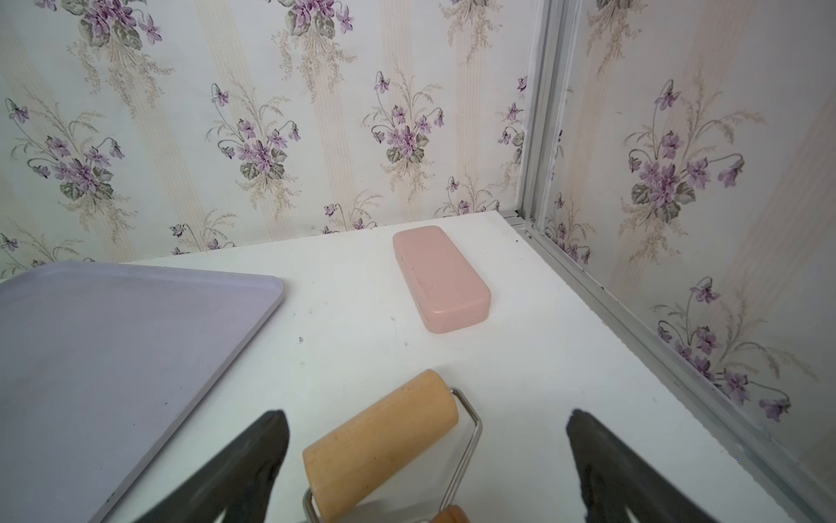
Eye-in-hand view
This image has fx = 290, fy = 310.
If the camera swivels sideways, in which direction, left or right, does the purple tray seen at (120,340) get centred before it is lost? Answer: Left.
If this picture were projected onto a screen, which side would the purple tray seen at (120,340) be on for the audience in front: left or right? Answer: Left.
